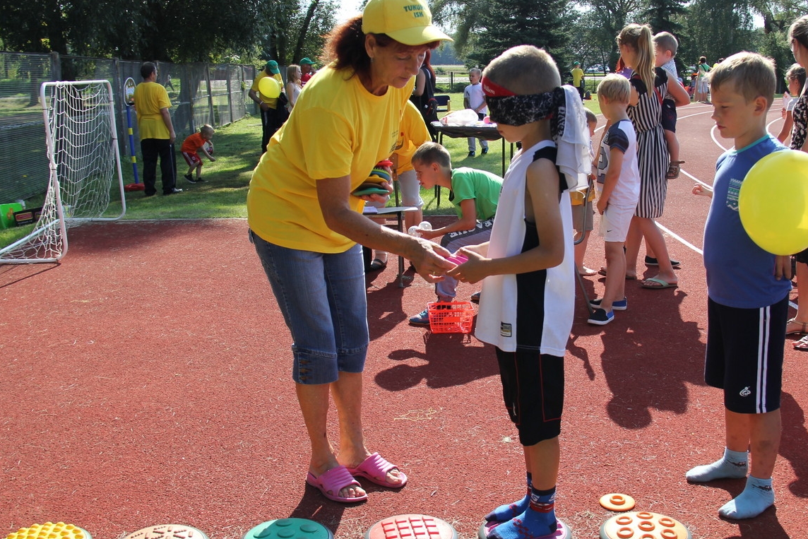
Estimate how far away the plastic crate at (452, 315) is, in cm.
603.5
